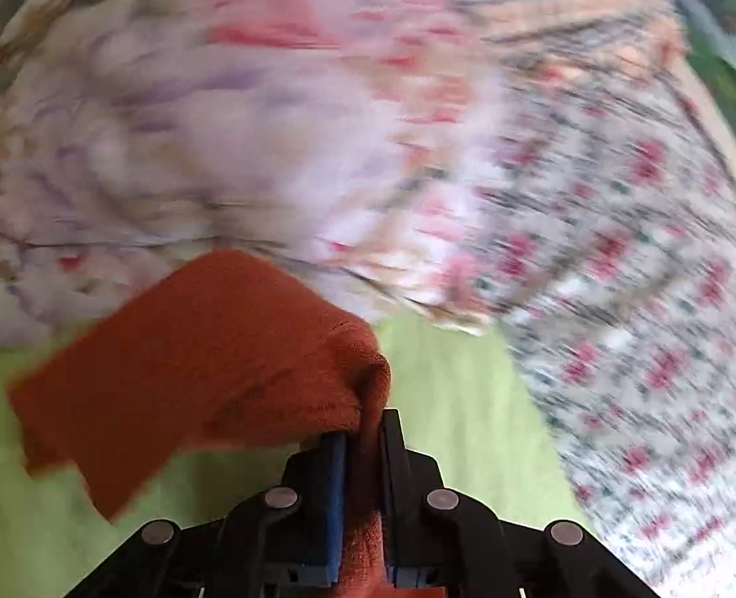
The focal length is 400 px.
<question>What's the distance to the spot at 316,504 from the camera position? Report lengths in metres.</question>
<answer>0.074 metres.</answer>
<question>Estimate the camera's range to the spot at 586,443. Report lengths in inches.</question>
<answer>15.4 inches.</answer>
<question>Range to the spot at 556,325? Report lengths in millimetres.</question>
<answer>392 millimetres.</answer>
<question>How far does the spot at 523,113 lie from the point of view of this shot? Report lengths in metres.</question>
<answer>0.361 metres.</answer>
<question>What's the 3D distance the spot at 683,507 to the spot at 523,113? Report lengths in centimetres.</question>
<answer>52.8 centimetres.</answer>
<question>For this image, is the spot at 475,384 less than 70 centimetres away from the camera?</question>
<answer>Yes.</answer>
